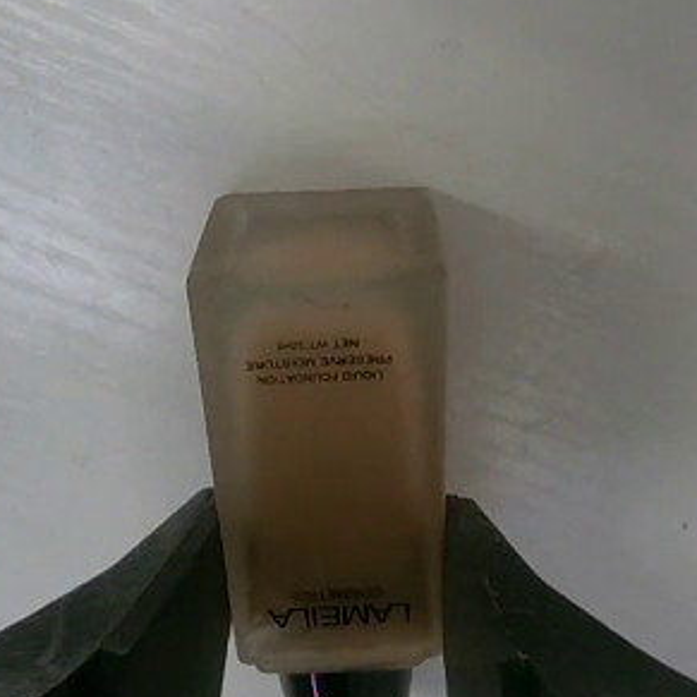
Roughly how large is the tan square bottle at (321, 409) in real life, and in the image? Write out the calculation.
Actual size ~ 6.9 cm
Edges: (314, 192), (330, 671)
Size in the image = sqrt((330 - 314)**2 + (671 - 192)**2) = 479 px
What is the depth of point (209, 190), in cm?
13.5
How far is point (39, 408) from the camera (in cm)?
15.2
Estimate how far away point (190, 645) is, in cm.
10.9
